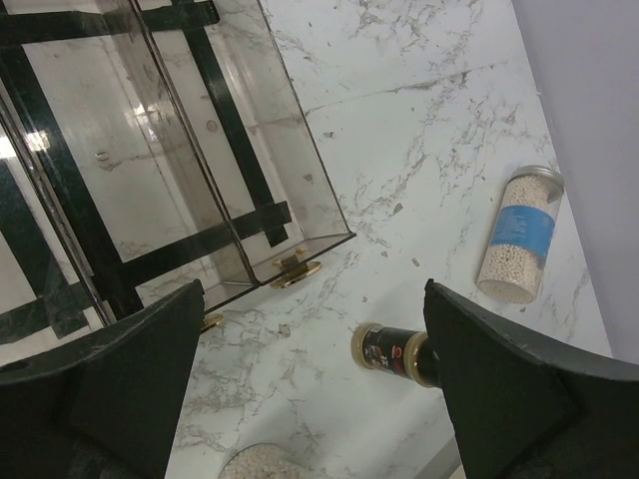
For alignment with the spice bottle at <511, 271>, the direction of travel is right.
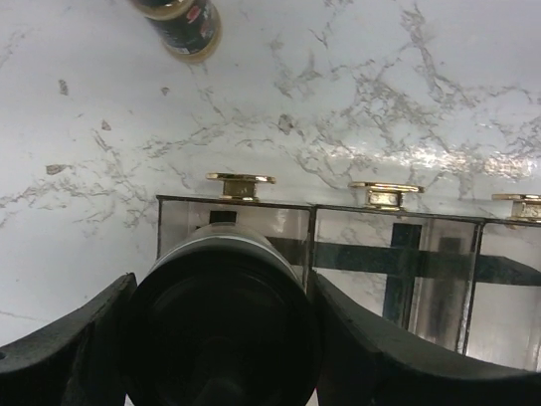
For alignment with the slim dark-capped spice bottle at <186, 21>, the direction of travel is left.
